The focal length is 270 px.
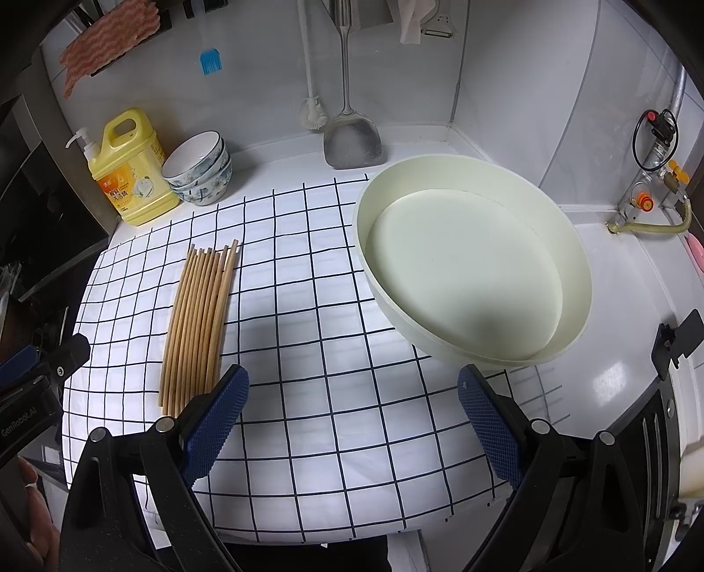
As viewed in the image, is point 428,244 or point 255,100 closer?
point 428,244

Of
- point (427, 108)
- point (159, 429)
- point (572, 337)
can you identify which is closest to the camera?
point (159, 429)

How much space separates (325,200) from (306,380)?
252mm

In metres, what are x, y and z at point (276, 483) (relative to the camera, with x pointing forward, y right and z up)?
(0.208, -0.073, -0.175)

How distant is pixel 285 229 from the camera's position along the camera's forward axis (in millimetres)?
360

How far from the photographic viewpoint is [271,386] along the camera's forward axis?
0.851 ft

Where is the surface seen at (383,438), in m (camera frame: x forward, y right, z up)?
(0.231, 0.029, -0.130)

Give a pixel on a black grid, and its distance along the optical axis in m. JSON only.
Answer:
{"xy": [334, 335], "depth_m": 0.286}

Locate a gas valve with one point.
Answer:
(655,176)

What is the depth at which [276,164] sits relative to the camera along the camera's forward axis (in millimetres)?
448

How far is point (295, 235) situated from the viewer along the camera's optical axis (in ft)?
1.16

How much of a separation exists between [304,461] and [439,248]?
274mm

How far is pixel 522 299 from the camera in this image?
0.27 m

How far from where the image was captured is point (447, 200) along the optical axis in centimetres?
34.7

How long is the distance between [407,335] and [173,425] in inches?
8.55

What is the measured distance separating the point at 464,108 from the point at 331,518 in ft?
2.13

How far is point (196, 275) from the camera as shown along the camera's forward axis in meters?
0.33

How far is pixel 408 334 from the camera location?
0.24 metres

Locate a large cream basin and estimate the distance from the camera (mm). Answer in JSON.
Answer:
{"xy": [471, 264], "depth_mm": 296}

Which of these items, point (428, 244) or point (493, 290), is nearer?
point (493, 290)
